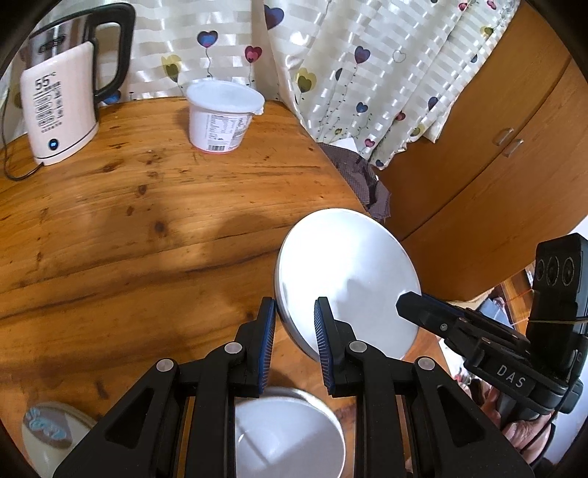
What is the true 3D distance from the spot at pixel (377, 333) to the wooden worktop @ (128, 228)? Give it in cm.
26.7 centimeters
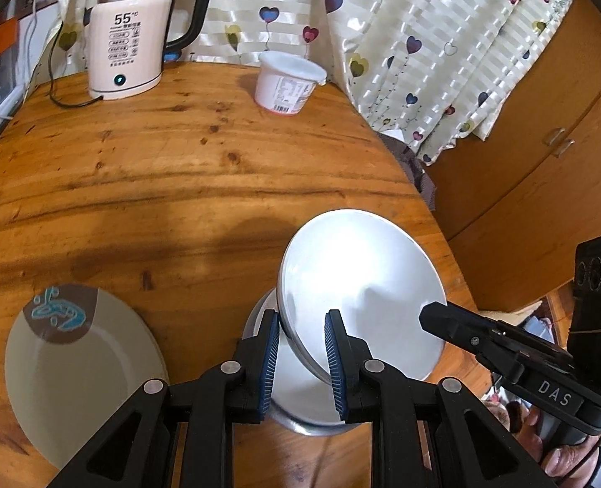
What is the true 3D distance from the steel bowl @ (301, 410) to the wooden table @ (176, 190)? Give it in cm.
24.1 centimeters
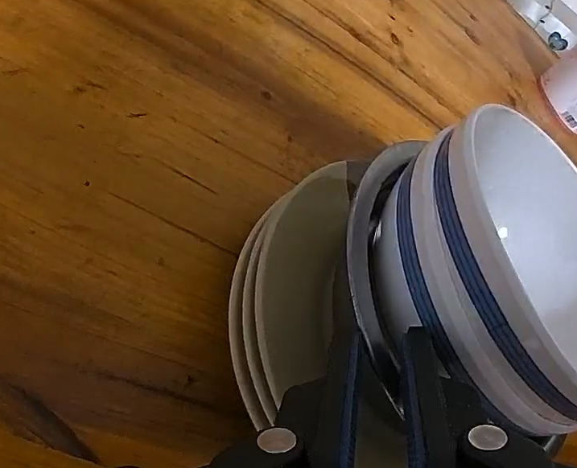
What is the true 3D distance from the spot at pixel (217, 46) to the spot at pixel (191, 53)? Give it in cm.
1.8 centimeters
